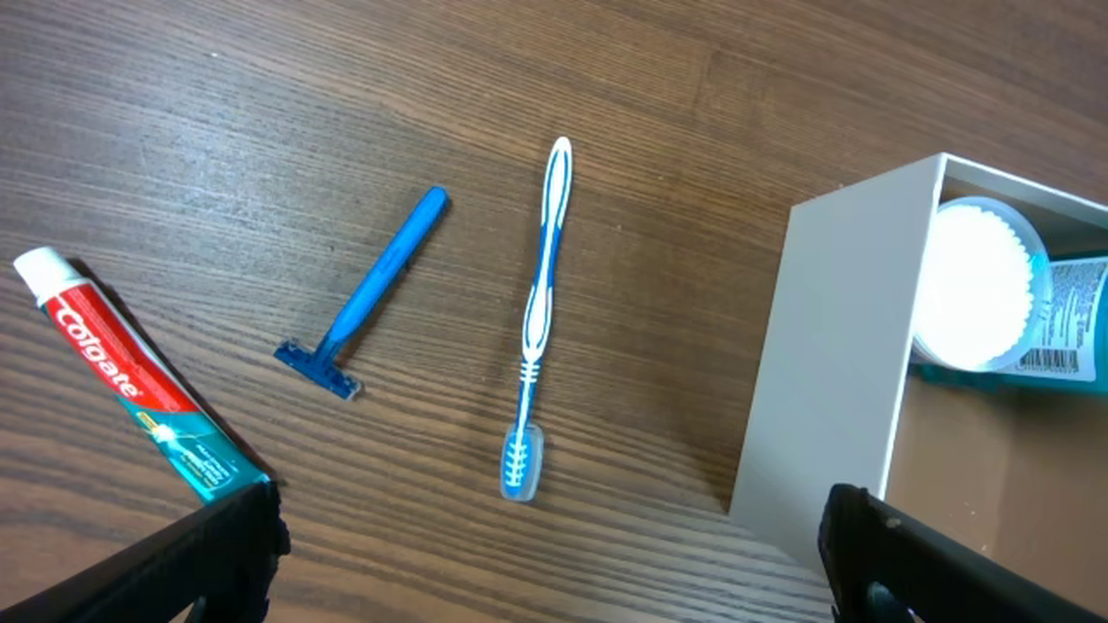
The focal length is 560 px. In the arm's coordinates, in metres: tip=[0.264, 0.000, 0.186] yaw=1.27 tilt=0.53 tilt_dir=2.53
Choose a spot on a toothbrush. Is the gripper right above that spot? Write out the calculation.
Toothbrush: pixel (521, 457)
Spot straight below the gripper: (482, 396)
Error right in the picture ~ 0.018 m
Error up in the picture ~ -0.028 m
Picture right, in the arm's axes = (cos(yaw), sin(yaw)) = (cos(1.27), sin(1.27)) = (0.296, 0.955)
Picture up, in the arm's axes = (-sin(yaw), cos(yaw)) = (-0.955, 0.296)
Move = error right * picture right + error up * picture up = 0.018 * (0.296, 0.955) + (-0.028) * (-0.955, 0.296) = (0.032, 0.009) m
Goal = tip + move = (0.264, 0.000) + (0.032, 0.009) = (0.296, 0.009) m
Distance to move = sqrt(0.032**2 + 0.009**2) = 0.033 m
Lined up (within 0.02 m)? 0.033 >= 0.02, so no
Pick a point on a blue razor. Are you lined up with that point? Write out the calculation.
Blue razor: pixel (314, 364)
Spot straight below the gripper: (482, 396)
Error right in the picture ~ -0.081 m
Error up in the picture ~ 0.017 m
Picture right, in the arm's axes = (cos(yaw), sin(yaw)) = (cos(1.27), sin(1.27)) = (0.296, 0.955)
Picture up, in the arm's axes = (-sin(yaw), cos(yaw)) = (-0.955, 0.296)
Move = error right * picture right + error up * picture up = -0.081 * (0.296, 0.955) + 0.017 * (-0.955, 0.296) = (-0.040, -0.072) m
Goal = tip + move = (0.264, 0.000) + (-0.040, -0.072) = (0.224, -0.072) m
Distance to move = sqrt((-0.040)**2 + (-0.072)**2) = 0.082 m
Lined up (within 0.02 m)? 0.082 >= 0.02, so no
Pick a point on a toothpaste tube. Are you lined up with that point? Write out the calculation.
Toothpaste tube: pixel (205, 457)
Spot straight below the gripper: (482, 396)
Error right in the picture ~ -0.126 m
Error up in the picture ~ -0.026 m
Picture right, in the arm's axes = (cos(yaw), sin(yaw)) = (cos(1.27), sin(1.27)) = (0.296, 0.955)
Picture up, in the arm's axes = (-sin(yaw), cos(yaw)) = (-0.955, 0.296)
Move = error right * picture right + error up * picture up = -0.126 * (0.296, 0.955) + (-0.026) * (-0.955, 0.296) = (-0.012, -0.128) m
Goal = tip + move = (0.264, 0.000) + (-0.012, -0.128) = (0.252, -0.128) m
Distance to move = sqrt((-0.012)**2 + (-0.128)**2) = 0.129 m
Lined up (within 0.02 m)? 0.129 >= 0.02, so no
